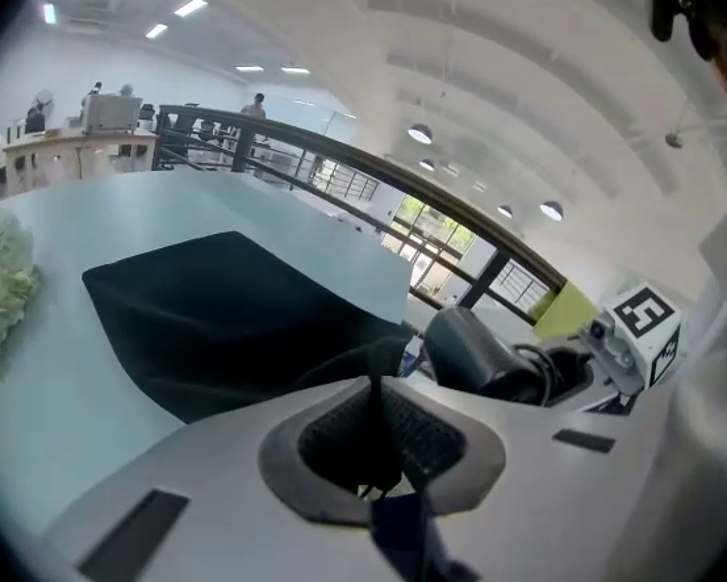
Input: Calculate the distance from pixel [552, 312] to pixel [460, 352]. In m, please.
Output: 0.83 m
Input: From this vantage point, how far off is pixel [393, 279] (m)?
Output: 0.46 m
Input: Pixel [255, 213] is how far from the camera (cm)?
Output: 42 cm
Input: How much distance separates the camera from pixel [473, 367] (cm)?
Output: 12 cm
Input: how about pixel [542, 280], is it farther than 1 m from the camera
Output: no
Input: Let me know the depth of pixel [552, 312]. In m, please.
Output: 0.61 m
